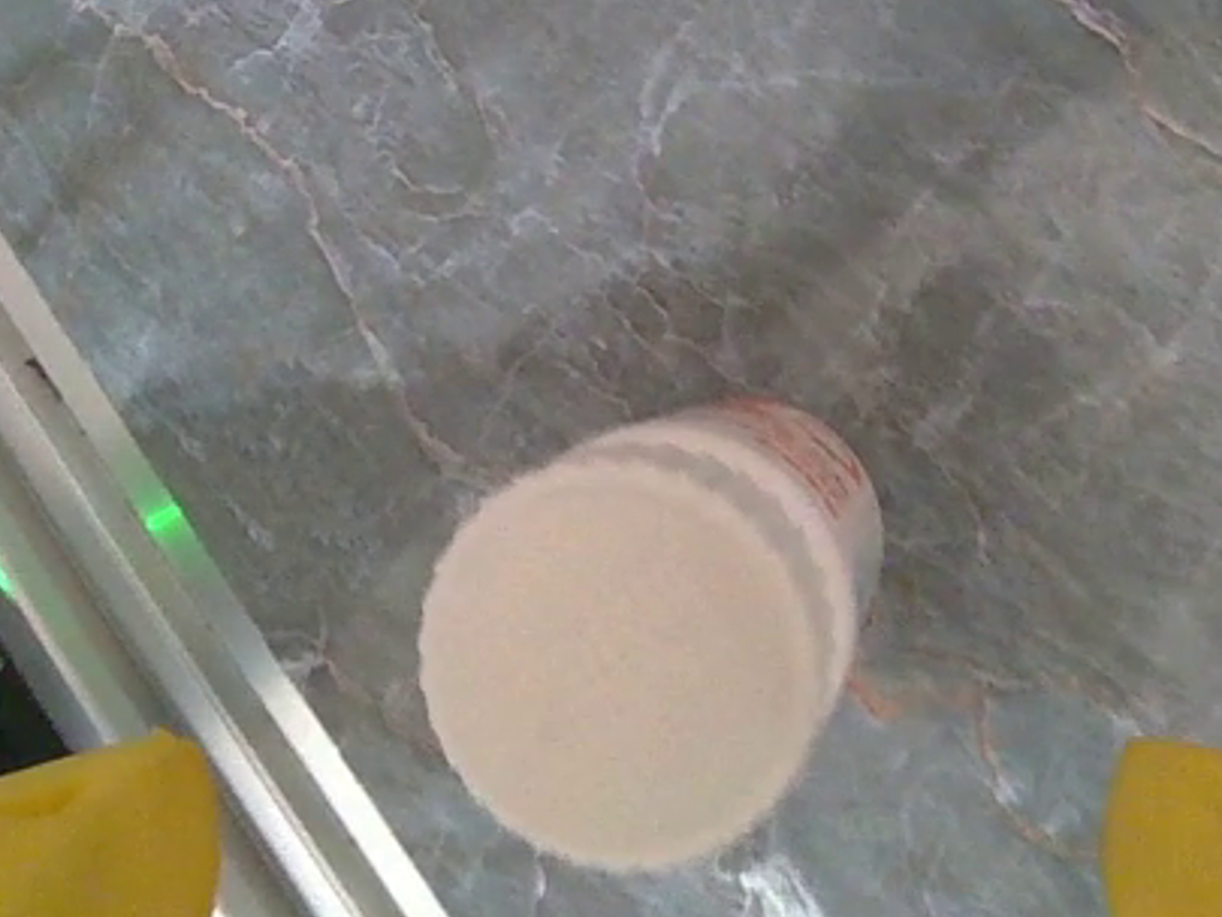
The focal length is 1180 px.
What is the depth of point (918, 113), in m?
0.186
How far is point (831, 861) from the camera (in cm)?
19.1
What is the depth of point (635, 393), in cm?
19.8
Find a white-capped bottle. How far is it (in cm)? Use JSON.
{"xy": [632, 650], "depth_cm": 11.3}
